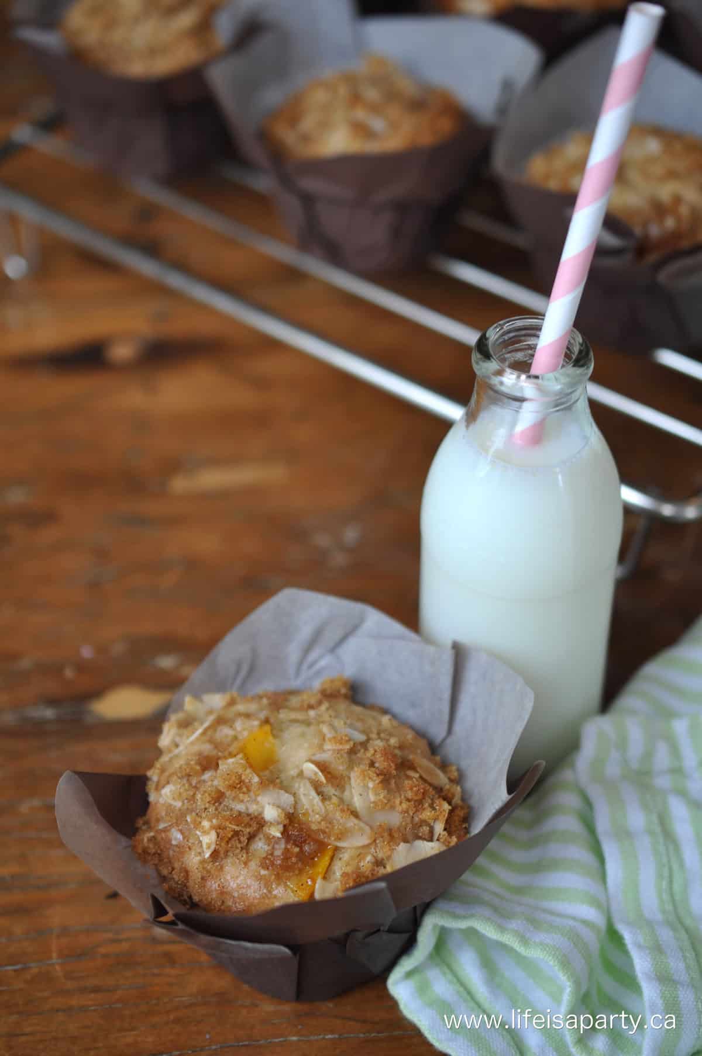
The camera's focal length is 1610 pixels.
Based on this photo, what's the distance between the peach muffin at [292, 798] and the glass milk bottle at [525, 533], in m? 0.081 m
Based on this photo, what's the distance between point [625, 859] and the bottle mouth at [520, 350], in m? 0.123 m
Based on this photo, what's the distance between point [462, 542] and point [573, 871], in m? 0.082 m
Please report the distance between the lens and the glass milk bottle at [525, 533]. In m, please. 0.370 m
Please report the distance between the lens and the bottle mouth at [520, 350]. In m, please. 0.371 m
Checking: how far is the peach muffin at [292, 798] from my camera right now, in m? 0.365 m
